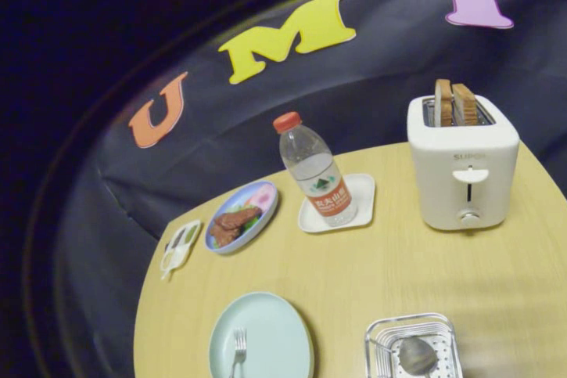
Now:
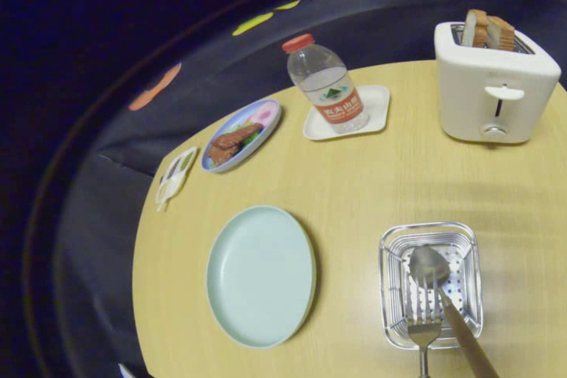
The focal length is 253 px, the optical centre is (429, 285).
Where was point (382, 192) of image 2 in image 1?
[371, 285]
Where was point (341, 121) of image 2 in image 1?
[332, 214]
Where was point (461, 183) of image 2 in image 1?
[443, 273]
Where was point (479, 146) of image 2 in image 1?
[457, 234]
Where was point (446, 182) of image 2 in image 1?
[430, 274]
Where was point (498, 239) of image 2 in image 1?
[482, 324]
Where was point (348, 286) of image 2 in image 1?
[342, 374]
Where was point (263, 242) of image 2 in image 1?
[263, 326]
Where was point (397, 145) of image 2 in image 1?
[384, 239]
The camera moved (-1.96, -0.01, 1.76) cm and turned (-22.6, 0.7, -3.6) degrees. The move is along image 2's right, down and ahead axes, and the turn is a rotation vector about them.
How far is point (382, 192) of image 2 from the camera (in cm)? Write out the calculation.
Same point in image 1: (371, 285)
Lens distortion: too large to triangulate
Depth by eye ≈ 29.5 cm
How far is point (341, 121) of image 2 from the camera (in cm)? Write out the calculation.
Same point in image 1: (332, 214)
Lens distortion: too large to triangulate
Depth by eye ≈ 25.9 cm
